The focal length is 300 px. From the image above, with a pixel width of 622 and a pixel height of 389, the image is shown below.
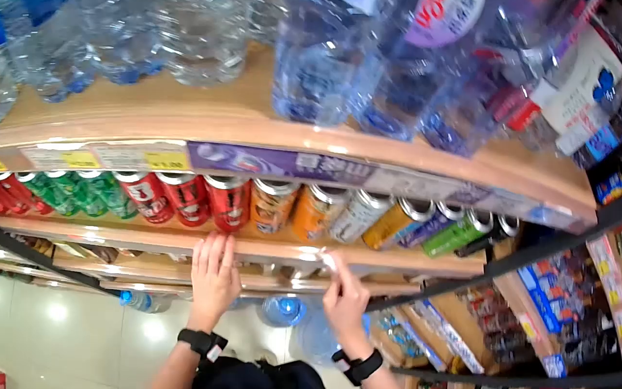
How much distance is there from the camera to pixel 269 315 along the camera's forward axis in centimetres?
109.2

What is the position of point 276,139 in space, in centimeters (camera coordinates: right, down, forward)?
(-2.0, -3.3, 17.7)

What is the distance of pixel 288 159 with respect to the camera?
0.630 ft

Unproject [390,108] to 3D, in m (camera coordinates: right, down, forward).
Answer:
(0.062, -0.066, 0.218)

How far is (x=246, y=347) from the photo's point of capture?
3.998 feet

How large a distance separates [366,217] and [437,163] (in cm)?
17.3

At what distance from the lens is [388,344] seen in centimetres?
121.7

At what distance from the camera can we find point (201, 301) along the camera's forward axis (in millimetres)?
401

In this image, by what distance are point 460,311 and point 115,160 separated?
39.33 inches

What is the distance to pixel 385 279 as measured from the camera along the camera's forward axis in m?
0.710

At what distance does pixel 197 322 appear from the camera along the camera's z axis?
397 mm

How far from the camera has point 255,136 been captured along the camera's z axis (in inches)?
6.82

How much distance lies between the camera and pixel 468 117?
243 mm

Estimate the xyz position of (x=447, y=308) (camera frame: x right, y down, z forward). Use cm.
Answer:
(48.8, 36.9, 90.0)
